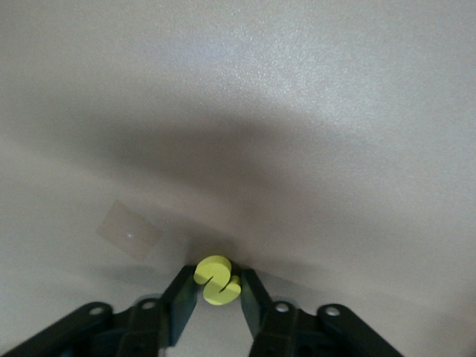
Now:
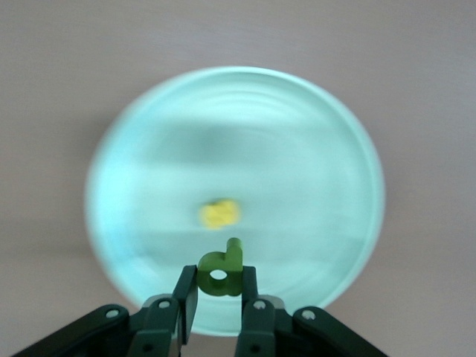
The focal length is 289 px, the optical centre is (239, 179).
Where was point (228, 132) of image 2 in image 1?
out of view
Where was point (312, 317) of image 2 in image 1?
on the gripper
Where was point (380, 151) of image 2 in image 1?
out of view
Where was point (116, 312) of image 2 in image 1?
on the gripper
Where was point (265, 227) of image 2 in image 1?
out of view
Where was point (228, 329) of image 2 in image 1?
out of view
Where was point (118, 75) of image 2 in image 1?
out of view
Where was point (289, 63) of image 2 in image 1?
out of view
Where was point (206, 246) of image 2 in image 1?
out of view
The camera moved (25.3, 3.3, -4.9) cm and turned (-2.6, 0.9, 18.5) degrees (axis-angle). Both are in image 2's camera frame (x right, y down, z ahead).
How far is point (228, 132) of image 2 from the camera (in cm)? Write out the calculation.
Same point in image 1: out of view, so can't triangulate
Estimated depth ≈ 20.3 cm
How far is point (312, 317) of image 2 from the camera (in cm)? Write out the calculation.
Same point in image 1: it moves with the camera, so can't triangulate
Estimated depth ≈ 10.6 cm
